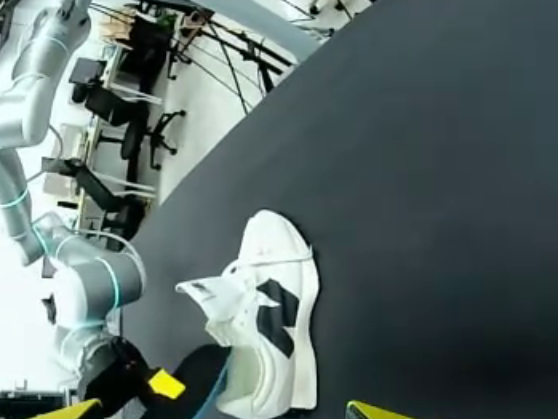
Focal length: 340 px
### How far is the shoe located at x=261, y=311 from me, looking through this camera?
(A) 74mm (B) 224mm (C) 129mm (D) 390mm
(D) 390mm

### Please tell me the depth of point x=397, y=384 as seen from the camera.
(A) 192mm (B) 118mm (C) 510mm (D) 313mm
(D) 313mm

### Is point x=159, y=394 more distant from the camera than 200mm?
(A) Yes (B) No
(A) Yes

